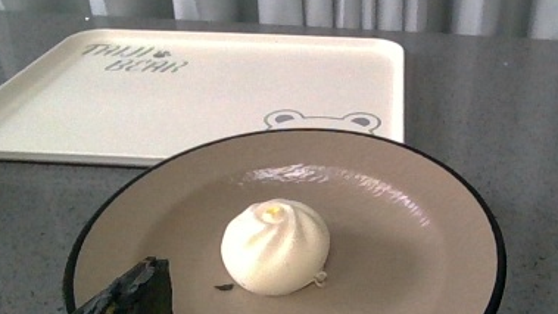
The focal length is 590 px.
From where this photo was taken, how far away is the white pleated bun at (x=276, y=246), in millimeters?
297
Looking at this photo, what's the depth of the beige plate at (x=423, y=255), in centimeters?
32.6
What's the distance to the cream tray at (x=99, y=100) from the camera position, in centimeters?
54.7
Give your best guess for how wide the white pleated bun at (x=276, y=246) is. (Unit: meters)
0.056
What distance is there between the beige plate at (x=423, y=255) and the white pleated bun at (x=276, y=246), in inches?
3.3
